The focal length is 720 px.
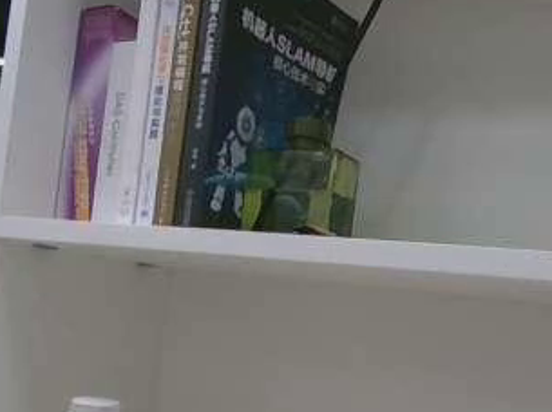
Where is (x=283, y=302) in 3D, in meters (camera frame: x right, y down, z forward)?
(0.007, 0.102, 0.745)

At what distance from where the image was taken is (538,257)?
40.9 centimetres

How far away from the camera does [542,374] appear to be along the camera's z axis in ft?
2.011

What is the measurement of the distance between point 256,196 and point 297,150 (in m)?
0.054

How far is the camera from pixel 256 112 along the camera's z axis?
65.4 cm

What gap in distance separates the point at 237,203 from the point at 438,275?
232mm

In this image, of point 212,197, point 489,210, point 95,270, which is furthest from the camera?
point 95,270

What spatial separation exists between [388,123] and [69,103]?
301 mm

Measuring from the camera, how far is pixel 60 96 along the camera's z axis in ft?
2.225

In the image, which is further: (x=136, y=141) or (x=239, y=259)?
(x=136, y=141)

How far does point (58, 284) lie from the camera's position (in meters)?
0.677

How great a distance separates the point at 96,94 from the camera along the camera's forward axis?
0.672m

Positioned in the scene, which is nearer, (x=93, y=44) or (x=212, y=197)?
(x=212, y=197)

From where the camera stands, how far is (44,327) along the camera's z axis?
662 millimetres

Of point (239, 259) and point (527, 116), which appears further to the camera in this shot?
point (527, 116)

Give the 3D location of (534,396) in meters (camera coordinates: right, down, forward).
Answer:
(0.234, 0.172, 0.612)

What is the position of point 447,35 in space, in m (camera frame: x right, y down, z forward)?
(0.170, -0.168, 0.718)

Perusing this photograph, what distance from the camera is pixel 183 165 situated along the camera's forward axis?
23.83 inches

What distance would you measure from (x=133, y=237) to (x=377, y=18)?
1.202 ft

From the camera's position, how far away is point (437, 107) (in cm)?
70.9

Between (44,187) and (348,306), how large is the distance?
30.3 cm

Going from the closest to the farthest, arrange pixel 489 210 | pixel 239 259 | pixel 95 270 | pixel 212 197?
pixel 239 259 < pixel 212 197 < pixel 489 210 < pixel 95 270

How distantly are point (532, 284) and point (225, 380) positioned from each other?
412 mm
